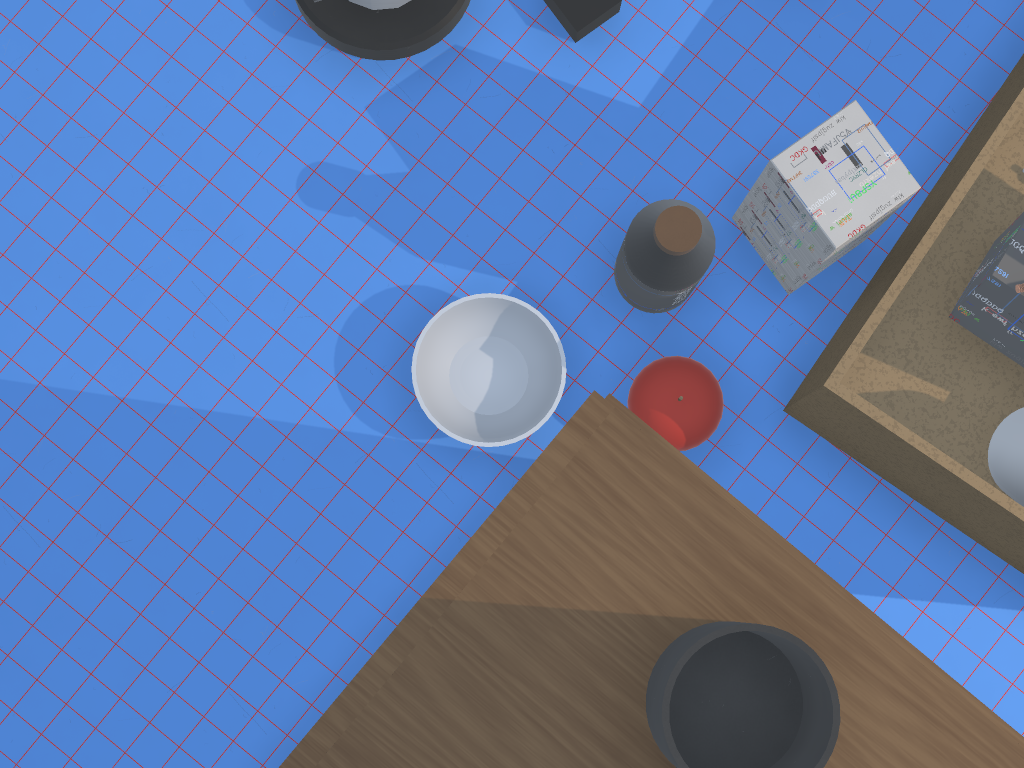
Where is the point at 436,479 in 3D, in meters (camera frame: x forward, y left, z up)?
(1.423, 0.054, -0.068)

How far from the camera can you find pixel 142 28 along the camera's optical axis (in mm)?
1454

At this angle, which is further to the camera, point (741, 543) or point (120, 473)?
point (120, 473)

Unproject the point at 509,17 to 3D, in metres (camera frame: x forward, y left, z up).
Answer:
(1.459, 0.002, 0.268)

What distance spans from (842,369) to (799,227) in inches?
3.92

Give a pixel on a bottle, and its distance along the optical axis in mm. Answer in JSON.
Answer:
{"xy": [664, 255], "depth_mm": 1291}

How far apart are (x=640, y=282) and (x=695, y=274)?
0.043m

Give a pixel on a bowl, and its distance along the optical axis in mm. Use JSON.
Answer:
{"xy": [488, 370], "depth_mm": 1427}

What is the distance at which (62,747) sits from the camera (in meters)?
1.398

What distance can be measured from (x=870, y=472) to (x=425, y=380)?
1.065ft

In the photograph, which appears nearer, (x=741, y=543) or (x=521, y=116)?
(x=741, y=543)

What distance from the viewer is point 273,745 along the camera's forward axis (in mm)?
1401

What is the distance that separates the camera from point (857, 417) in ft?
4.222

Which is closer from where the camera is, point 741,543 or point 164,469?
point 741,543

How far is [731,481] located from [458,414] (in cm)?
20.1

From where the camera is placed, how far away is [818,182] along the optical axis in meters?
1.253

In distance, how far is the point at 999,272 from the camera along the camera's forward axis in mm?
1348

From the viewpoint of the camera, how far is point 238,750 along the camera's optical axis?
1400mm

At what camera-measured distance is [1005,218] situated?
1.446 m
